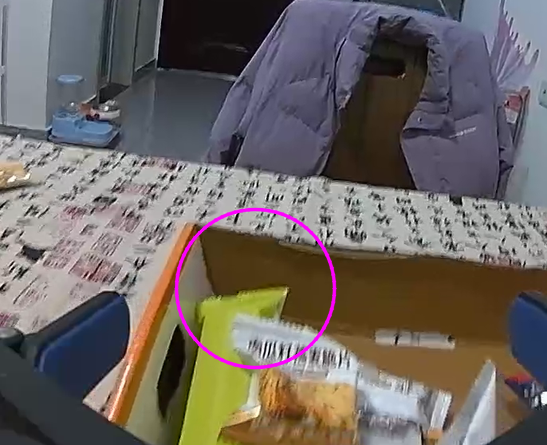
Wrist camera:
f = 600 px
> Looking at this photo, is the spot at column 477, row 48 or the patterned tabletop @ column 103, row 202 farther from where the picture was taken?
The spot at column 477, row 48.
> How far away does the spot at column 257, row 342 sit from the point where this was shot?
0.269 m.
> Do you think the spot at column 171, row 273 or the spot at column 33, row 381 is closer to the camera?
The spot at column 33, row 381.
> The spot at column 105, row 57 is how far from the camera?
3.566 m.
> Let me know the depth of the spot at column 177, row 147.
2.980 m.
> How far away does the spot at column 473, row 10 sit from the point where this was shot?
2.666 m.
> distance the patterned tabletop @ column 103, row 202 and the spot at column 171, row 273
0.264 m.
